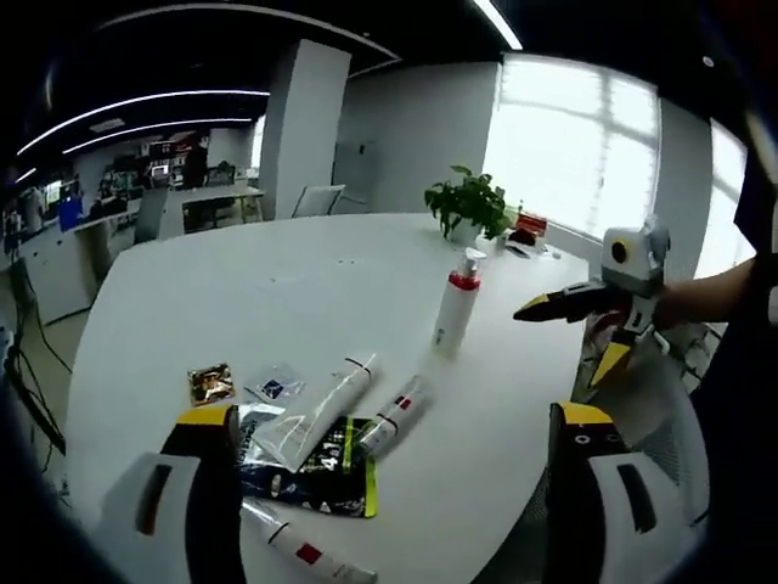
The small spray bottle seen at [463, 285] — how wide is it in reality? Round it.
around 2 in

